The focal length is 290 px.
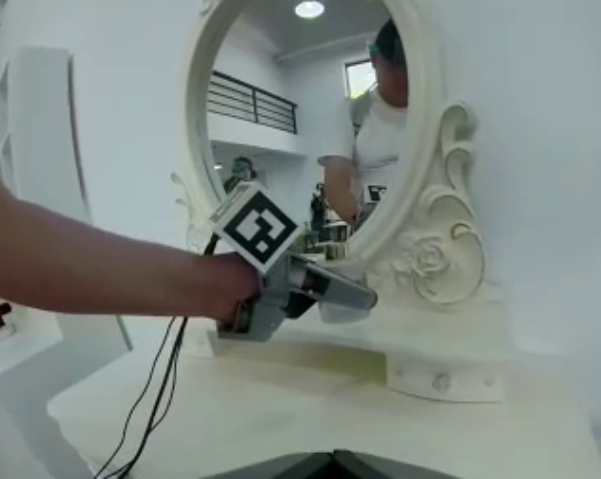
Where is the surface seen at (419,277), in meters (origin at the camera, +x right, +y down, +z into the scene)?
(0.196, 0.056, 0.445)

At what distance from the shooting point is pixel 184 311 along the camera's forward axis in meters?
0.271

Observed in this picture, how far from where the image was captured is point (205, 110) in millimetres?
682

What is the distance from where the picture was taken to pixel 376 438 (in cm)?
30.5

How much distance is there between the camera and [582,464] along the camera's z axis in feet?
0.549

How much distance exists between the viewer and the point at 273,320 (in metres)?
0.298

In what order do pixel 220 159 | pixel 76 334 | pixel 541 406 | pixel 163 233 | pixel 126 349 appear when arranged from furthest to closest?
1. pixel 126 349
2. pixel 76 334
3. pixel 163 233
4. pixel 220 159
5. pixel 541 406

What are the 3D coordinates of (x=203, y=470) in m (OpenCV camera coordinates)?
(-0.141, 0.296, 0.294)

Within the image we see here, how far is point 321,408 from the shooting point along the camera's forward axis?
0.388m

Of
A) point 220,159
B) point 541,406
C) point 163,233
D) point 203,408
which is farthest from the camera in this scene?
point 163,233

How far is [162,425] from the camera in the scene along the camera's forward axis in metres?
0.399

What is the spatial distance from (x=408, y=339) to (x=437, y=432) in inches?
5.48

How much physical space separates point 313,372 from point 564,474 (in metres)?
0.426

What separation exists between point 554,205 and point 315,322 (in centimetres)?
44.1

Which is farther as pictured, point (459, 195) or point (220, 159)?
point (220, 159)

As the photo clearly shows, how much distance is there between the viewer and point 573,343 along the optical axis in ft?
1.119

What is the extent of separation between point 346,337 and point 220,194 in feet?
1.464

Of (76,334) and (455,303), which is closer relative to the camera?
(455,303)

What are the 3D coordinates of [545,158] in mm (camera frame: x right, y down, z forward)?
(351, -144, 349)

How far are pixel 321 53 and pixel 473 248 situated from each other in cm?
48.9

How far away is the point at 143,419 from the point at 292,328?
0.324m

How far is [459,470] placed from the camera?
0.223 metres
